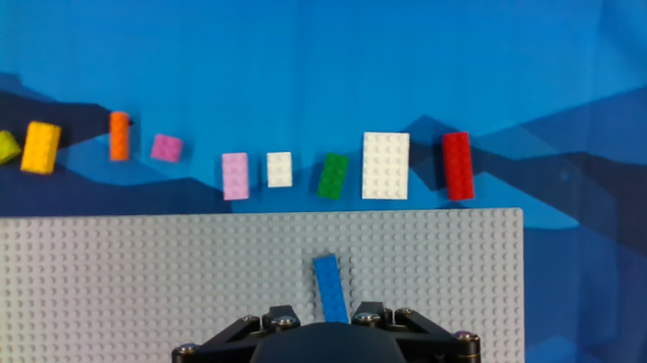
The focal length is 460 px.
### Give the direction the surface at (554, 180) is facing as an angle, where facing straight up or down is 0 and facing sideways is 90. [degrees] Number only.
0

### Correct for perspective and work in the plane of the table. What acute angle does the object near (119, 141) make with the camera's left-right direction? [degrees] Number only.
87

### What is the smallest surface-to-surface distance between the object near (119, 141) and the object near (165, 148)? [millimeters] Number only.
16

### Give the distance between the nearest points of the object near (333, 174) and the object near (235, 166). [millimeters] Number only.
49

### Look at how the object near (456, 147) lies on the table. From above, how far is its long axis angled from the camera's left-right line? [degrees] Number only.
85

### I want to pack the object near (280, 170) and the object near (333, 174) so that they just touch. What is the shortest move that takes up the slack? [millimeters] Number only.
19

